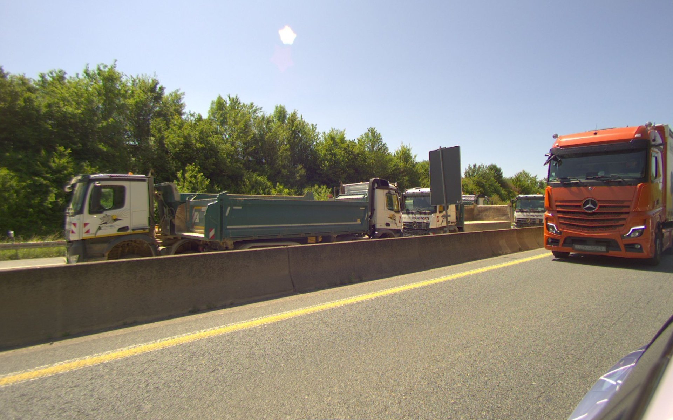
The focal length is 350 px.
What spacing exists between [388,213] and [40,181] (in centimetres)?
2183

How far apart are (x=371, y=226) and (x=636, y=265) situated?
7.95 metres

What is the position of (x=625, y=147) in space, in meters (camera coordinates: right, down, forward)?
(7.76, -1.50, 9.19)

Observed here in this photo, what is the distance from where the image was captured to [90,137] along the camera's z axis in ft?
92.6

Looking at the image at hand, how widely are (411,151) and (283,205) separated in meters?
44.6

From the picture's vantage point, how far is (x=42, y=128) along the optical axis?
23.8 m

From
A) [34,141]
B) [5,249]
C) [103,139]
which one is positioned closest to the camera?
[5,249]

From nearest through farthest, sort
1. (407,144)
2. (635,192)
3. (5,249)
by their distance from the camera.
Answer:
(635,192) < (5,249) < (407,144)

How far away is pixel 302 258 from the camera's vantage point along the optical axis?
21.8 ft

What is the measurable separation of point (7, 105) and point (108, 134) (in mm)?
7347

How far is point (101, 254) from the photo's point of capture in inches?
398

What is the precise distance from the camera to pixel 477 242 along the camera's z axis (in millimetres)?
11038

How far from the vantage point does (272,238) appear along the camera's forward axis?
37.3 ft

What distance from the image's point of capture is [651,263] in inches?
373

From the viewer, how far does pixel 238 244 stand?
10.4m

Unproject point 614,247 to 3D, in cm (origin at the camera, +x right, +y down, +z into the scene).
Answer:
(747, 107, 918)

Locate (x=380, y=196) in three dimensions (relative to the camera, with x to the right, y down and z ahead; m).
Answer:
(1.94, -0.38, 13.96)

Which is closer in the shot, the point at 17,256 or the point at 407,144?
the point at 17,256

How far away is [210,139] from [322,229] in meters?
22.9

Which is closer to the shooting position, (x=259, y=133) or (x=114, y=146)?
(x=114, y=146)

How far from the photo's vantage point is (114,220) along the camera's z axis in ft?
33.6

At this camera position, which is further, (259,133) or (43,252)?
(259,133)

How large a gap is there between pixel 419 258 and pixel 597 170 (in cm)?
706
